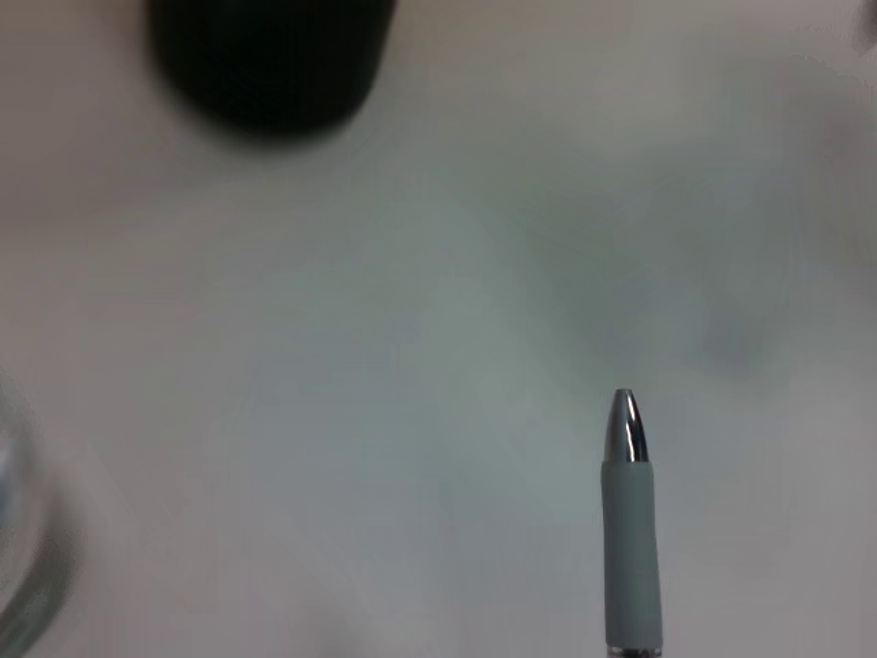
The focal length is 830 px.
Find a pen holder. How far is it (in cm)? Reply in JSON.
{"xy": [267, 62], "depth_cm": 24.4}
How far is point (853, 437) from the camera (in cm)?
30.9
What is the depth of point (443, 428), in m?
0.27
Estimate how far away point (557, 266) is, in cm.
29.9
